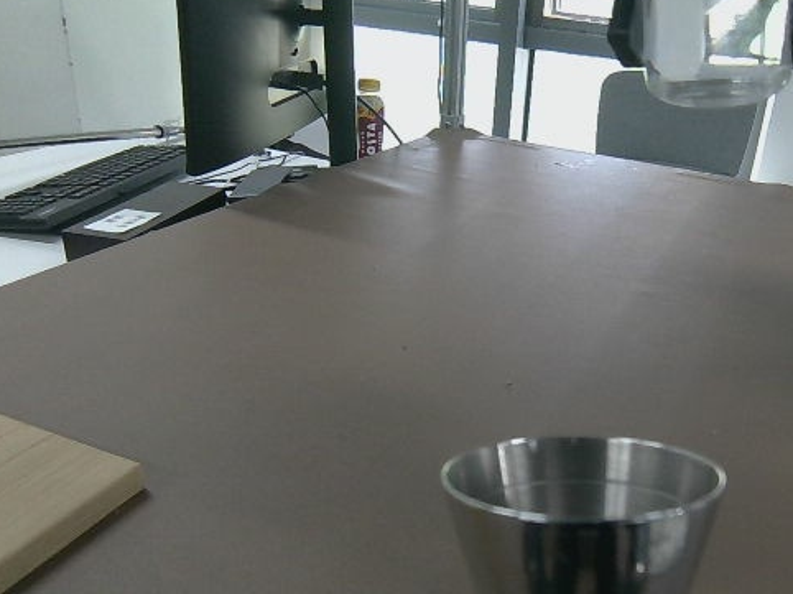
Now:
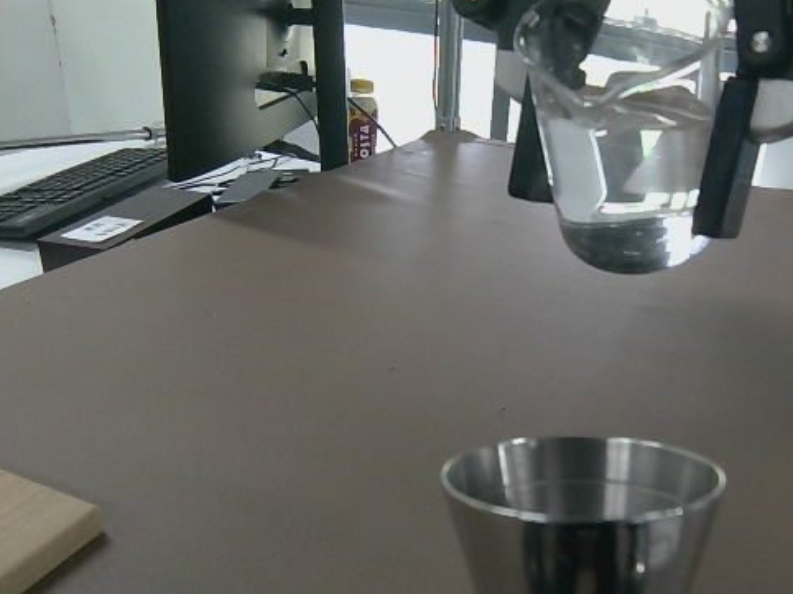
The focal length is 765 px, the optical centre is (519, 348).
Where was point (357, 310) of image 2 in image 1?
[370, 294]
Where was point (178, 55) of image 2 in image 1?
[197, 54]
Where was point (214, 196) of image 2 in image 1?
[227, 191]
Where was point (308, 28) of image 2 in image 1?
[318, 29]
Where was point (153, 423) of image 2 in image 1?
[184, 395]
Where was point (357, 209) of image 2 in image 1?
[366, 202]
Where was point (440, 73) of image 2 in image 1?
[445, 71]
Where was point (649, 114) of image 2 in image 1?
moved
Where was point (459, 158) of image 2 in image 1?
[464, 155]
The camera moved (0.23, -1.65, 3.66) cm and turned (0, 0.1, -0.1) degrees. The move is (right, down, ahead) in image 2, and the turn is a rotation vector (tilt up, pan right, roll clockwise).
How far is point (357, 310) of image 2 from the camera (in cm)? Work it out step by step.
Match in image 1: (370, 294)
Lens distortion: small
Corrected for the turn = (370, 294) rotated by (0, -0.1, 0.1) degrees = (369, 294)
Disparity in y = 294 - 310 = -16 px
Pixels from centre = 294 - 348 = -54 px
Depth = (focal length * move down - pixels from centre * move ahead) / disparity = (765 * (-1.65) - (-54) * 3.66) / (-16) = (-1262.25 - (-197.64)) / (-16) = -1064.61 / (-16) = 66.5 cm
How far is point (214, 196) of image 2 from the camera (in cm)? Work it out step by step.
Match in image 1: (227, 191)
Lens distortion: small
Corrected for the turn = (227, 191) rotated by (0, -0.1, 0.1) degrees = (226, 190)
Disparity in x = 226 - 214 = 12 px
Pixels from centre = 226 - 519 = -293 px
Depth = (focal length * move right - pixels from centre * move ahead) / disparity = (765 * 0.23 - (-293) * 3.66) / 12 = (175.95 - (-1072.38)) / 12 = 1248.33 / 12 = 104.0 cm
